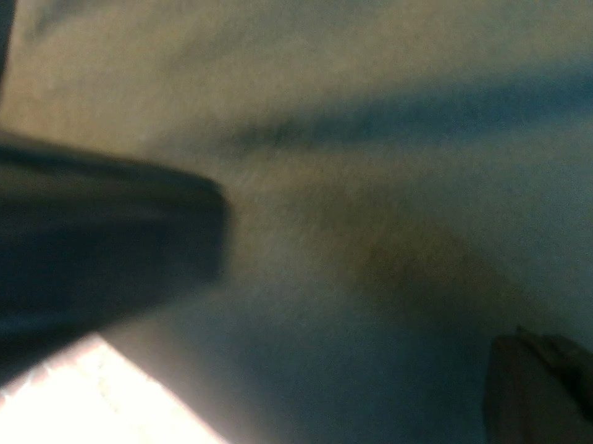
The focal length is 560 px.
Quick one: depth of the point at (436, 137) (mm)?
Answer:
169 mm
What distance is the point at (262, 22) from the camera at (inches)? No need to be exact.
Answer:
8 in
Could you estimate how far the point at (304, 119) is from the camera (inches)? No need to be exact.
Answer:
7 in
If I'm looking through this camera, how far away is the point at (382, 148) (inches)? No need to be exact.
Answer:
7 in
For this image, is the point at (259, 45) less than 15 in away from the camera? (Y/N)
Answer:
Y
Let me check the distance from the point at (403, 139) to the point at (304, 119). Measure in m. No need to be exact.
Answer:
0.03 m
